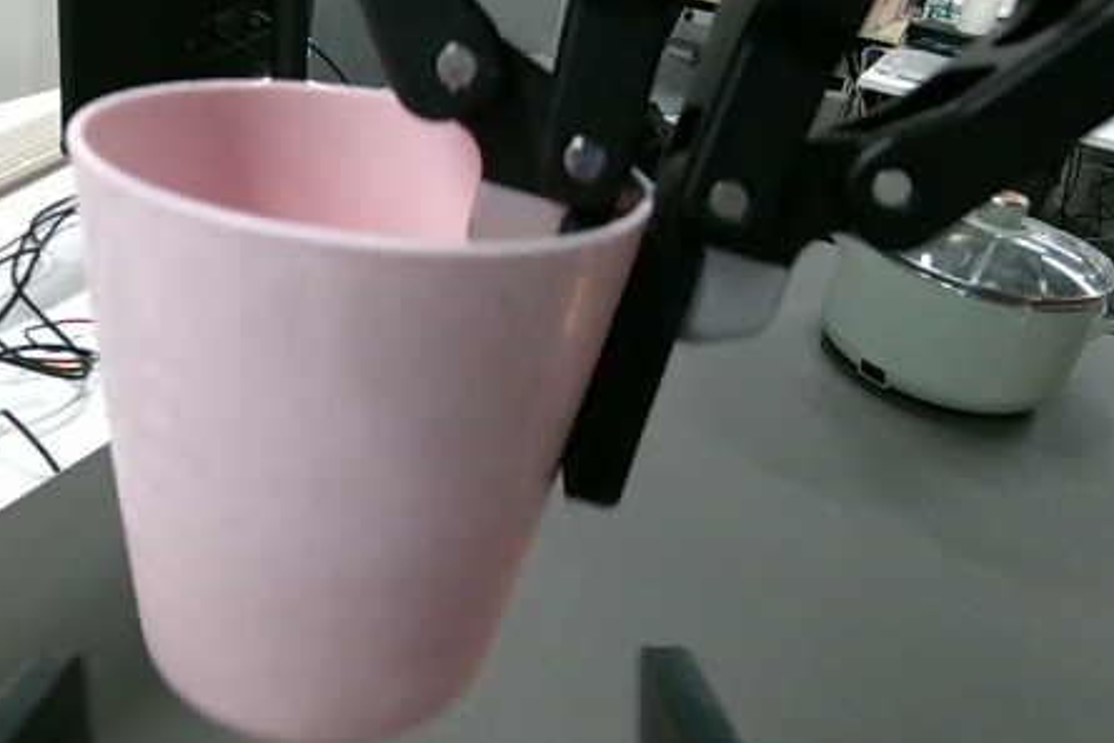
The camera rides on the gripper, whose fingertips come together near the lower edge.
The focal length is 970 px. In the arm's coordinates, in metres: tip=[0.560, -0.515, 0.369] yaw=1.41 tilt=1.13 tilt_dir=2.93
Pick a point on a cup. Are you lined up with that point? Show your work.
Cup: at (334, 411)
Spot straight below the gripper: (368, 715)
Offset right in the picture ~ -0.008 m
Offset up in the picture ~ -0.006 m, ignoring height (the point only appears above the landing spot because of the viewpoint)
Picture right, in the arm's axes = (cos(yaw), sin(yaw)) = (cos(1.41), sin(1.41)) = (0.160, 0.987)
Picture up, in the arm's axes = (-sin(yaw), cos(yaw)) = (-0.987, 0.160)
Move = offset right * picture right + offset up * picture up = -0.008 * (0.160, 0.987) + (-0.006) * (-0.987, 0.160) = (0.005, -0.009) m
New position = tip + move = (0.560, -0.515) + (0.005, -0.009) = (0.565, -0.524) m
Distance to move = sqrt(0.005**2 + (-0.009)**2) = 0.010 m
Lined up (within 0.02 m)? 0.010 < 0.02, so yes
